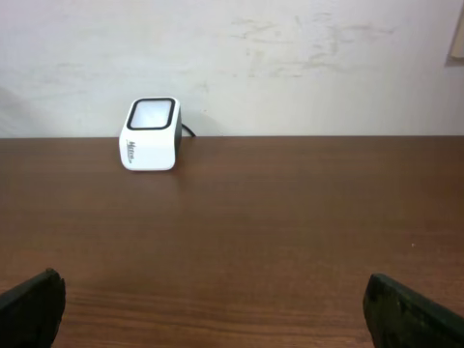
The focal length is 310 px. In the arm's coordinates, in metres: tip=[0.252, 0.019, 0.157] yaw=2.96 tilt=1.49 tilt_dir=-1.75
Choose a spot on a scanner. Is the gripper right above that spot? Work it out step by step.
Scanner: pixel (151, 134)
Spot straight below the gripper: below the picture
Offset right in the picture ≈ -0.106 m
Offset up in the picture ≈ 0.393 m
Picture right, in the arm's axes = (cos(yaw), sin(yaw)) = (cos(2.96), sin(2.96)) = (-0.984, 0.181)
Picture up, in the arm's axes = (-sin(yaw), cos(yaw)) = (-0.181, -0.984)
Move = offset right × picture right + offset up × picture up = -0.106 × (-0.984, 0.181) + 0.393 × (-0.181, -0.984) = (0.033, -0.406) m
New position = tip + move = (0.252, 0.019) + (0.033, -0.406) = (0.285, -0.387) m
Length of the move = √(0.033² + (-0.406)²) = 0.407 m
Lined up (within 0.02 m)? 0.407 ≥ 0.02, so no
